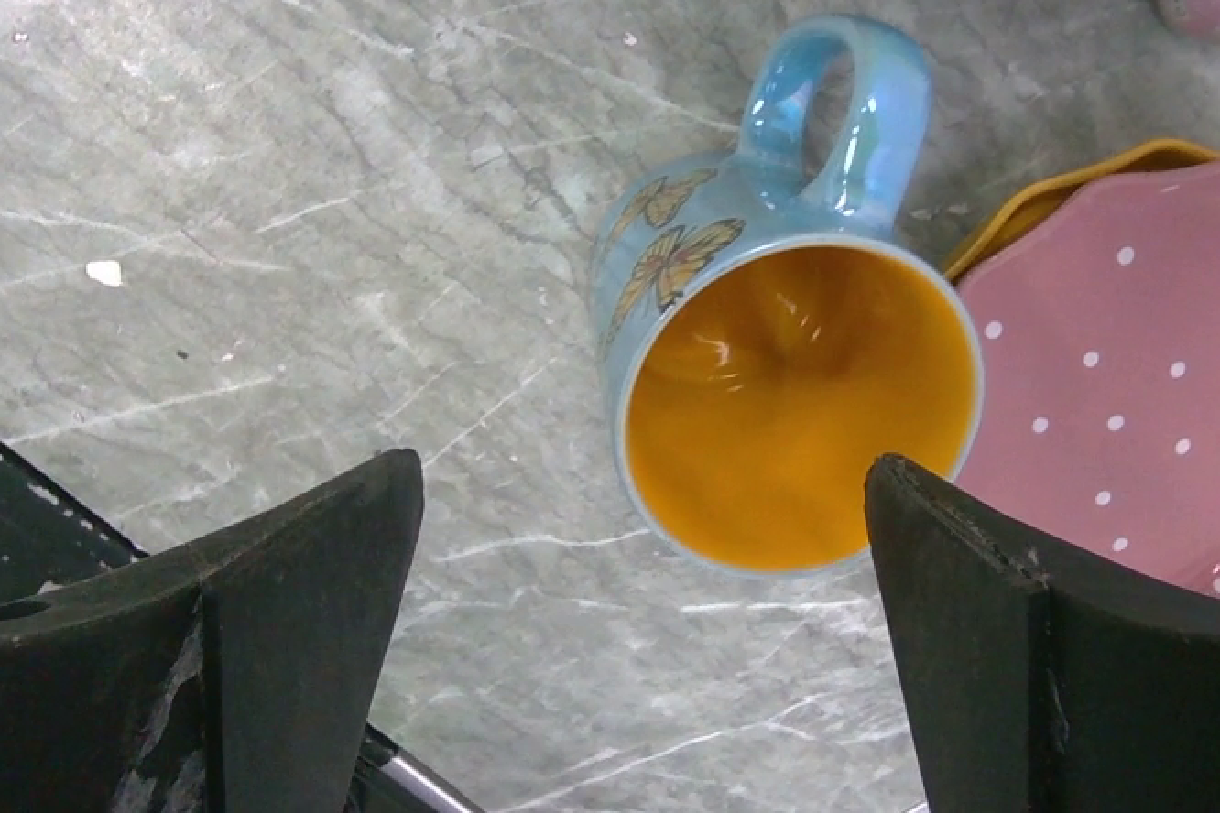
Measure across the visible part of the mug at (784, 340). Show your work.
Physical size ≈ 12.9 cm
Edge pixels: (743, 118), (827, 565)
Apparent size = sqrt((827 - 743)^2 + (565 - 118)^2) = 455 px
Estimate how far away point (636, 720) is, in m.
0.36
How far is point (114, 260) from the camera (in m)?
0.25
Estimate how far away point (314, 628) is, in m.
0.10
